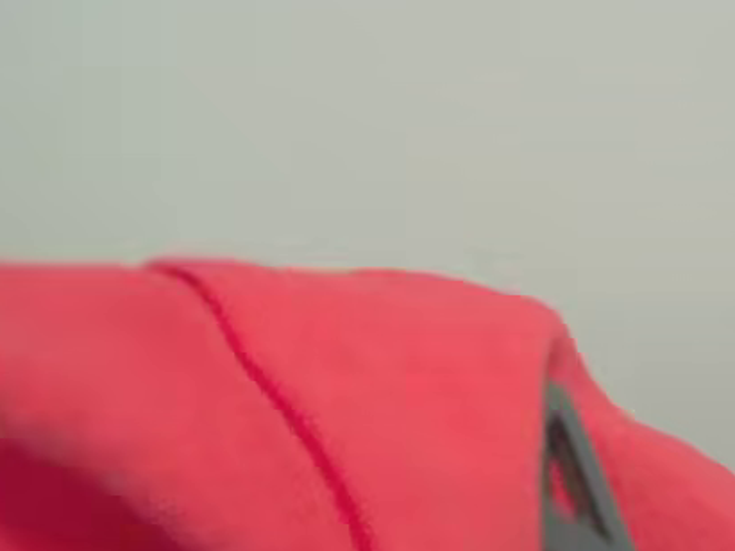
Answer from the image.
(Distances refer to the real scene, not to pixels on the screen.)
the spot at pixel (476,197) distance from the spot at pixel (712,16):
8 inches
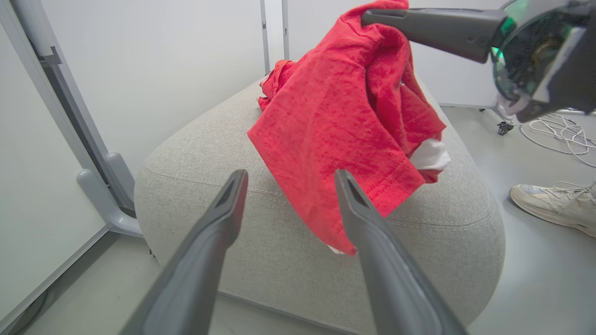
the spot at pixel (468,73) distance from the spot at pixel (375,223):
61 inches
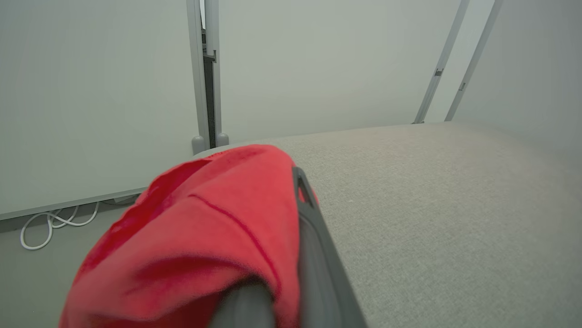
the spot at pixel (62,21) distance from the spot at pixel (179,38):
10 inches
